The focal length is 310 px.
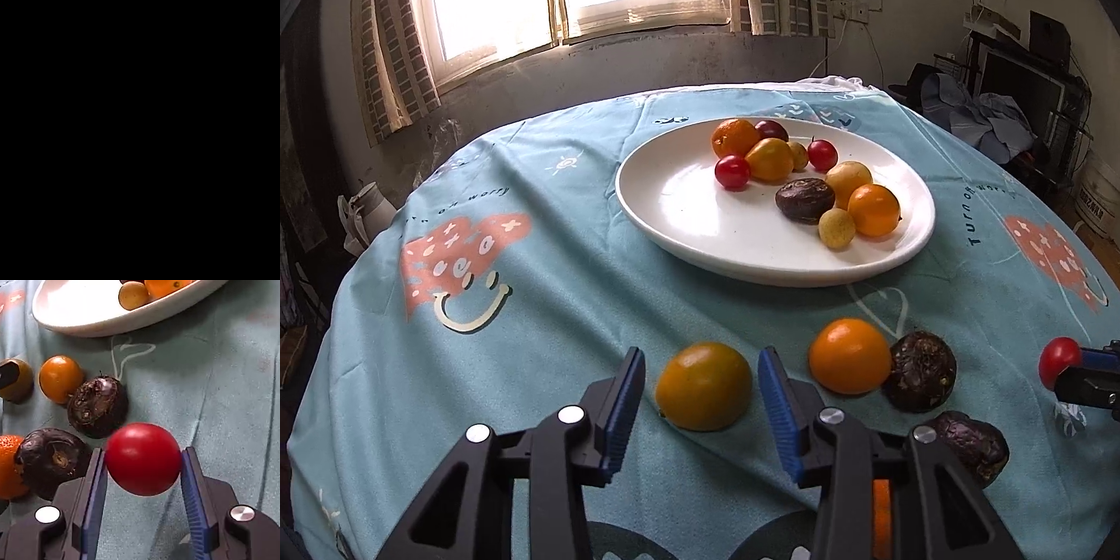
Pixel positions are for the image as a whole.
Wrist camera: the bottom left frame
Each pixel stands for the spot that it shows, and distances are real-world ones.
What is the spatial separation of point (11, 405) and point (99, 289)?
0.518 feet

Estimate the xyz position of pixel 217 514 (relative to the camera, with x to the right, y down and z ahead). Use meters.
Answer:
(0.022, 0.027, 0.082)

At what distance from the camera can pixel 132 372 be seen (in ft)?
0.695

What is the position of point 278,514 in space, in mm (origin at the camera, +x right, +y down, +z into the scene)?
(60, 43, 120)

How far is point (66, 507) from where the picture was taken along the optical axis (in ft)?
0.287

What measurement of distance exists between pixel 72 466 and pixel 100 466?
0.233 feet

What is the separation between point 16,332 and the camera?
0.341 metres

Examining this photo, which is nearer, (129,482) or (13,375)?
(129,482)

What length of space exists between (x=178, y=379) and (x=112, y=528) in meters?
0.101

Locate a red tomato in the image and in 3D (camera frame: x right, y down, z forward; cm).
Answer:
[143, 458], at (0.1, 1.4, 11.0)

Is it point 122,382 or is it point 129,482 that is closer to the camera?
point 129,482

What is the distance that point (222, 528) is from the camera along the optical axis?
7.8cm

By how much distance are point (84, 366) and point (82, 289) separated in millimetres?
141

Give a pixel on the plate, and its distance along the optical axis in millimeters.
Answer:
[71, 314], 301 millimeters

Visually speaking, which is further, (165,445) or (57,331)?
(57,331)

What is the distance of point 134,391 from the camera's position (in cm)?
20.2

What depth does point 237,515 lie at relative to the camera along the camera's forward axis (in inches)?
3.07

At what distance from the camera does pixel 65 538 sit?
75mm

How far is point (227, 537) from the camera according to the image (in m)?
0.075
